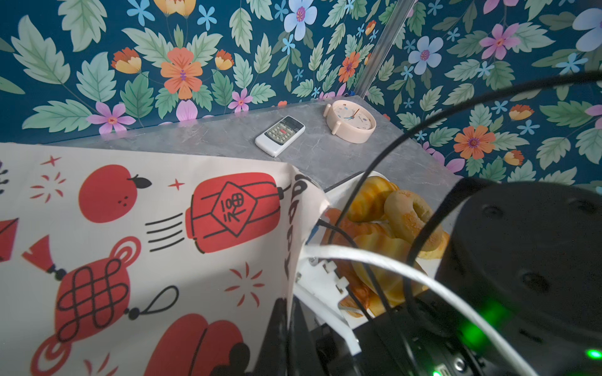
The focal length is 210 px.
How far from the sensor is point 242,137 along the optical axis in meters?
0.43

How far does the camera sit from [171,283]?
14.6 cm

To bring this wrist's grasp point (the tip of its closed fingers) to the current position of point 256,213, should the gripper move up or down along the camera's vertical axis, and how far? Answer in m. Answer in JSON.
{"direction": "up", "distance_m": 0.034}

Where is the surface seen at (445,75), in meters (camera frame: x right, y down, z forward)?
(0.432, -0.299, 0.578)

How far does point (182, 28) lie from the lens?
335mm

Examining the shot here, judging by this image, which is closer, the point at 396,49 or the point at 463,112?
the point at 463,112

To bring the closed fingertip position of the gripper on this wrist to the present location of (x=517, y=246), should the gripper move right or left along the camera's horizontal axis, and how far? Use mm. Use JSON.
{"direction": "right", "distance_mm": 89}

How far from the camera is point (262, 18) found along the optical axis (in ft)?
1.31

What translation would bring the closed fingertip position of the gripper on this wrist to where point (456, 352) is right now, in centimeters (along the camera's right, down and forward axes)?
(9.2, 3.2, 2.0)

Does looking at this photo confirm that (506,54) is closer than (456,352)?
No

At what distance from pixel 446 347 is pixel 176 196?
0.685 feet

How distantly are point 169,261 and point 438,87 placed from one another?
0.75 metres

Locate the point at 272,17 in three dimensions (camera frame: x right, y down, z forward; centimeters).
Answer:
(-3.2, -31.8, 40.9)

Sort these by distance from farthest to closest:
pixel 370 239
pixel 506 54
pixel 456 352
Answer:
1. pixel 506 54
2. pixel 370 239
3. pixel 456 352

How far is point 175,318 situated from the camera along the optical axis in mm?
134

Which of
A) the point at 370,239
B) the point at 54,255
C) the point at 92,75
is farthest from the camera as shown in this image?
the point at 92,75

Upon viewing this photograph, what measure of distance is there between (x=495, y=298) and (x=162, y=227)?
19.8cm

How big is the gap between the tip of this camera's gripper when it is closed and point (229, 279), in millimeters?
64

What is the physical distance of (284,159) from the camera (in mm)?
425

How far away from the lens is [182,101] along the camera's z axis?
1.339 ft

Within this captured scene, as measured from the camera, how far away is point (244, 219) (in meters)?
0.16

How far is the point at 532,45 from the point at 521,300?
26.62 inches

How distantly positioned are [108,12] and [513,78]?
0.79 metres

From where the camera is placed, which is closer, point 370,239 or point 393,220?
point 370,239

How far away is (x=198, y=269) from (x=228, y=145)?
0.29m

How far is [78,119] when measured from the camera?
1.077ft

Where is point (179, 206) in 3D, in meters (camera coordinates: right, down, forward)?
(-0.091, 0.013, 0.175)
